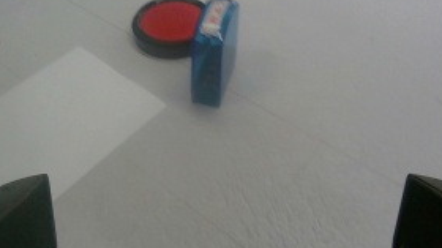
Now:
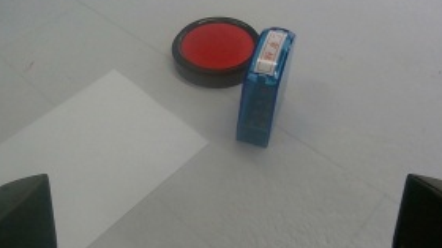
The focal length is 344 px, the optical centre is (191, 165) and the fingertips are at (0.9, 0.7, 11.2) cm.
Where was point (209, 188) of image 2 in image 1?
[167, 144]
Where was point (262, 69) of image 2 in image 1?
[208, 31]
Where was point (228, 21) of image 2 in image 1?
out of view
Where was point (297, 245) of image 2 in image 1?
[246, 186]
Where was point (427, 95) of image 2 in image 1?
[360, 59]
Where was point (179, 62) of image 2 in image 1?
[138, 37]
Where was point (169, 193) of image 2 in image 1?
[131, 149]
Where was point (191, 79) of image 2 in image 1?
[150, 52]
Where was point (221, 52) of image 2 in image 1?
[177, 27]
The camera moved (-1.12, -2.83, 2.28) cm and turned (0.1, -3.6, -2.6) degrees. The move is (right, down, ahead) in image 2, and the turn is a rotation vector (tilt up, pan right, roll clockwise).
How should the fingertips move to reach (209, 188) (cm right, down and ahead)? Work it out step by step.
In image 1: (167, 144)
Lens distortion: small
Corrected for the turn = (167, 144) rotated by (-0.1, 3.6, 2.6) degrees = (190, 144)
Shift in y = 144 - 188 = -44 px
Pixels from centre = 144 - 165 = -21 px
Depth = (focal length · move down - pixels from centre · move ahead) / shift = (344 · (-2.83) - (-21) · 2.28) / (-44) = (-973.52 - (-47.88)) / (-44) = -925.64 / (-44) = 21.0 cm
Right of the camera = (x - centre x) · depth / focal length = (209 - 191) · 21.0 / 344 = 1.1 cm
Down from the camera = (y - centre y) · depth / focal length = (188 - 165) · 21.0 / 344 = 1.4 cm
Offset = (right, down, depth) - fingertips = (1.1, 1.4, 21.0) - (0.9, 0.7, 11.2) = (0.2, 0.7, 9.8) cm
Between the fingers? no
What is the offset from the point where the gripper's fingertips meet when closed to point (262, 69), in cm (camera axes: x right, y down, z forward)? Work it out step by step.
In image 1: (208, 31)
Lens distortion: small
Corrected for the turn = (208, 31) rotated by (-0.1, 3.6, 2.6) degrees = (236, 32)
Shift in y = 32 - 69 = -37 px
Pixels from centre = 32 - 165 = -133 px
Depth = (focal length · move down - pixels from centre · move ahead) / shift = (344 · (-2.83) - (-133) · 2.28) / (-37) = (-973.52 - (-303.24)) / (-37) = -670.28 / (-37) = 18.1 cm
Right of the camera = (x - centre x) · depth / focal length = (262 - 191) · 18.1 / 344 = 3.7 cm
Down from the camera = (y - centre y) · depth / focal length = (69 - 165) · 18.1 / 344 = -5.1 cm
Offset = (right, down, depth) - fingertips = (3.7, -5.1, 18.1) - (0.9, 0.7, 11.2) = (2.8, -5.8, 6.9) cm
Between the fingers? no
